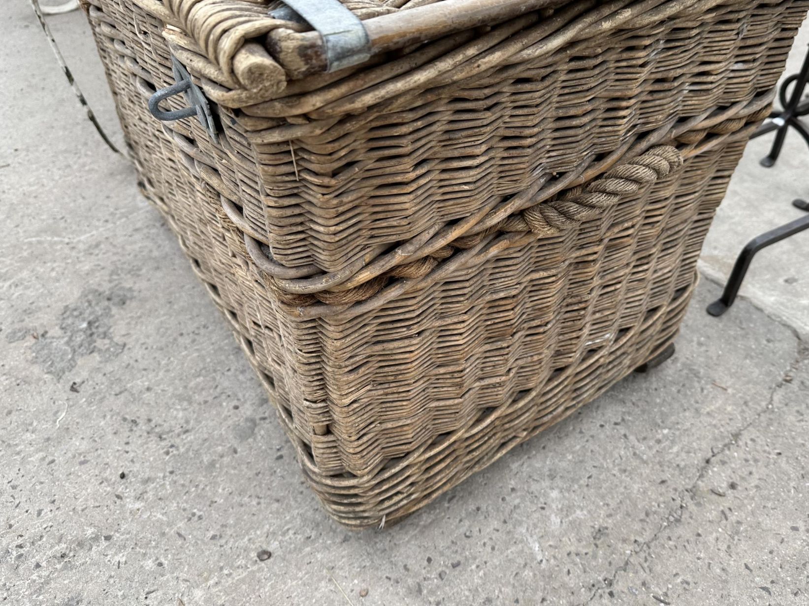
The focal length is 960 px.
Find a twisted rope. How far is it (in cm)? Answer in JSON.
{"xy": [529, 219], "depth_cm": 81.9}
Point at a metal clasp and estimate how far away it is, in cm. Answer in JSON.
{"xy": [192, 98], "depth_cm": 72.3}
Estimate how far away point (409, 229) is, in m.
0.736
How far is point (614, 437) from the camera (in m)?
1.158
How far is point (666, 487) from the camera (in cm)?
110.1
